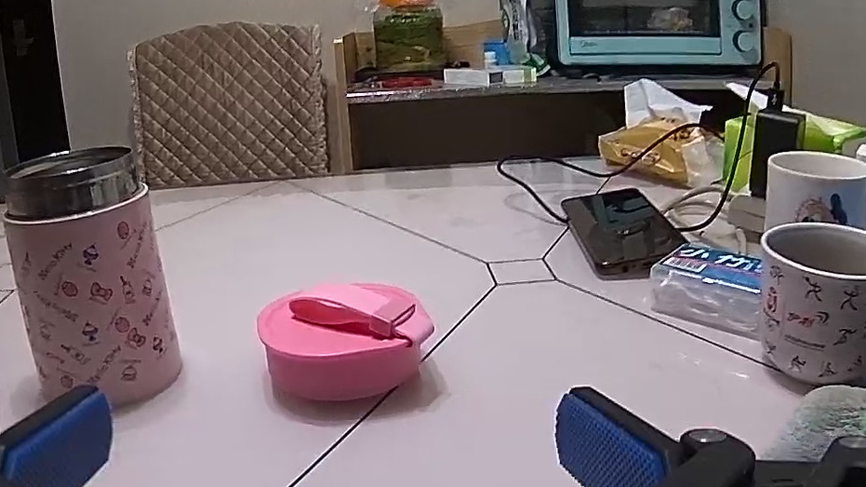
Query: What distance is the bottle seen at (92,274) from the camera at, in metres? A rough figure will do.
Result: 0.33
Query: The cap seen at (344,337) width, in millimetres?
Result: 82
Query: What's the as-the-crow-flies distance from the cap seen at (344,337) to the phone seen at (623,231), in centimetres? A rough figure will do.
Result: 27
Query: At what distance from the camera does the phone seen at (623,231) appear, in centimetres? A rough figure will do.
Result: 50
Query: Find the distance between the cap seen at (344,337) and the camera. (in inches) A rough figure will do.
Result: 13
